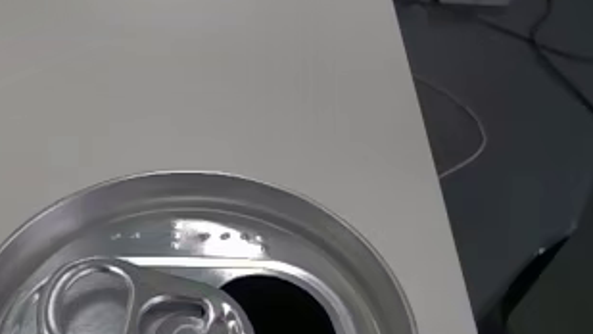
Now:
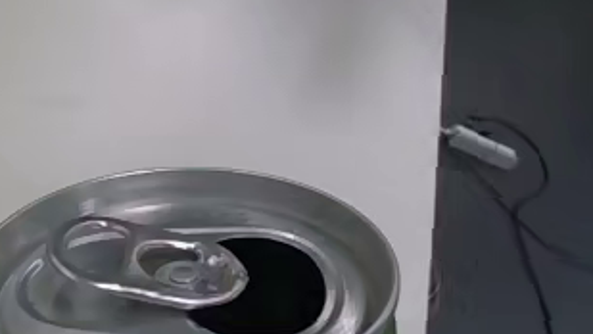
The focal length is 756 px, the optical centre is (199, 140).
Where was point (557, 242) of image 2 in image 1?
[582, 50]
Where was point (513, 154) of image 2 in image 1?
out of view
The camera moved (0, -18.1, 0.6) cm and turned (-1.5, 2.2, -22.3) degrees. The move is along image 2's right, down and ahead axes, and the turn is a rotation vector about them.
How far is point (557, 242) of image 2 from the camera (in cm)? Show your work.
In image 1: (582, 50)
Lens distortion: small
Without the rotation = (582, 50) rotated by (1.5, -2.2, 22.3) degrees = (556, 176)
Disparity in y = 176 - 242 = -66 px
Pixels from centre = 176 - 140 = 36 px
Depth = (focal length * move down - pixels from centre * move ahead) / disparity = (756 * (-18.1) - 36 * 0.6) / (-66) = (-13683.6 - 21.6) / (-66) = -13705.2 / (-66) = 207.7 cm
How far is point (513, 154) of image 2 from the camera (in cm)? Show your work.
In image 1: out of view, so can't triangulate
Estimated depth ~ 221.5 cm
